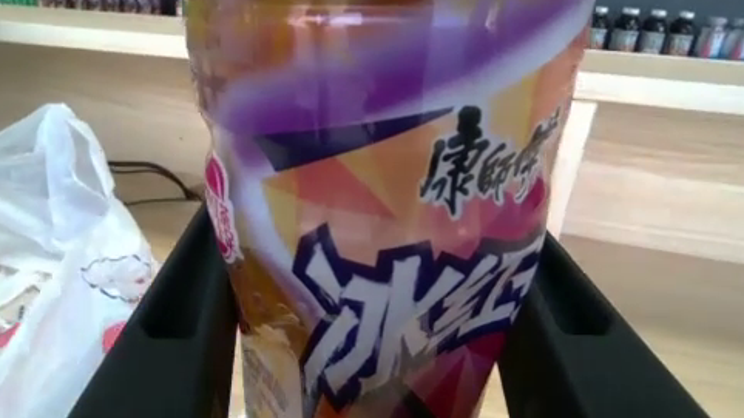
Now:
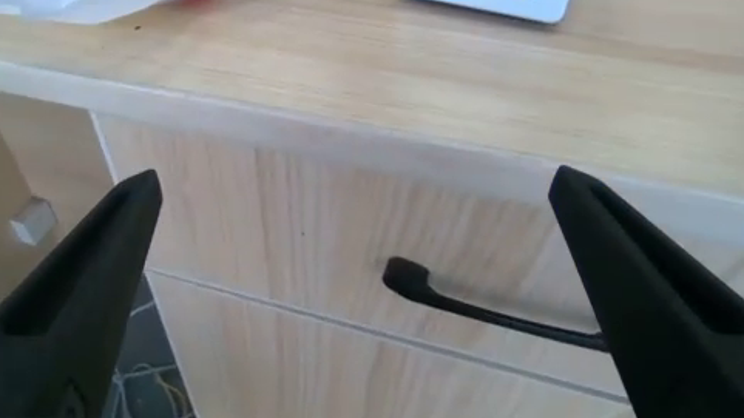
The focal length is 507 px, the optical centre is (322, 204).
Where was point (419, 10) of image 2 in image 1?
out of view
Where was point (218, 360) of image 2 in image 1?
out of view
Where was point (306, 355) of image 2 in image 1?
out of view
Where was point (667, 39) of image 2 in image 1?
out of view
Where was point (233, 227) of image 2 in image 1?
out of view
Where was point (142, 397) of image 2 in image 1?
out of view
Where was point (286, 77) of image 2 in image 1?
out of view
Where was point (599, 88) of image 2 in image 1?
out of view
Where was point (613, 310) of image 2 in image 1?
on the gripper
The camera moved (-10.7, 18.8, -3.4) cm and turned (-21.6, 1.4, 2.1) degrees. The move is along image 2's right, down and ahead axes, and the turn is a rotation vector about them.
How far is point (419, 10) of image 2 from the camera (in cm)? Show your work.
Same point in image 1: out of view, so can't triangulate
Depth: about 31.0 cm
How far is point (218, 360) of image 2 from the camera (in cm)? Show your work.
Same point in image 1: out of view, so can't triangulate
Depth: about 43.3 cm
